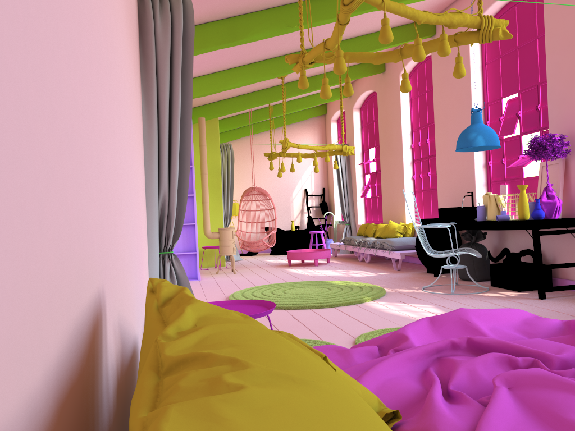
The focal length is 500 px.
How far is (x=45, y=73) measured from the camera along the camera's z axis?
0.83 m

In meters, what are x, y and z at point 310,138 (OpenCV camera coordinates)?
(0.65, -2.34, 14.16)

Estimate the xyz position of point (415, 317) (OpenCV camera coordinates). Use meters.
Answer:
(1.17, 0.88, 4.54)

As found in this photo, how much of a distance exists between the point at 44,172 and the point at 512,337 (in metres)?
2.13

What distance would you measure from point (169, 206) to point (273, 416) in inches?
122

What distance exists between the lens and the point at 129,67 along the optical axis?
8.61 ft

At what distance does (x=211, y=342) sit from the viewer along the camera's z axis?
84cm

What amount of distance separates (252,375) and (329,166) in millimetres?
13596

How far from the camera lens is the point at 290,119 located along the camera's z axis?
13853mm

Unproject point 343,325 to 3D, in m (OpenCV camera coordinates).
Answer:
(0.49, 0.91, 4.36)

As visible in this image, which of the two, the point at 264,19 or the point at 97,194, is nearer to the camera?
the point at 97,194

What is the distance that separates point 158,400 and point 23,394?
0.17 meters

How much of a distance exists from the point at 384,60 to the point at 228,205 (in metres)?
7.61

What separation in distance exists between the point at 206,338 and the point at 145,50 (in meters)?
3.19

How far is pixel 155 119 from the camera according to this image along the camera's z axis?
139 inches

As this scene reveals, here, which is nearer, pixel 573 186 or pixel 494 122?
pixel 573 186

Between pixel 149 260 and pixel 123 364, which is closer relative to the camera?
pixel 123 364

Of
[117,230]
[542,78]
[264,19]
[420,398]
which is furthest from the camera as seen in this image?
[542,78]

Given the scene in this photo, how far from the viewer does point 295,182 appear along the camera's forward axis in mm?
14064

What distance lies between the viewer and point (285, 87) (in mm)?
9678

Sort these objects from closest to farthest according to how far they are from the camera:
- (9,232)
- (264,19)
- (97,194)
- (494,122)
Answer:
(9,232) → (97,194) → (264,19) → (494,122)

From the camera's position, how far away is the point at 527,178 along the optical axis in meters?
6.51

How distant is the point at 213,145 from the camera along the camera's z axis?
1034 cm
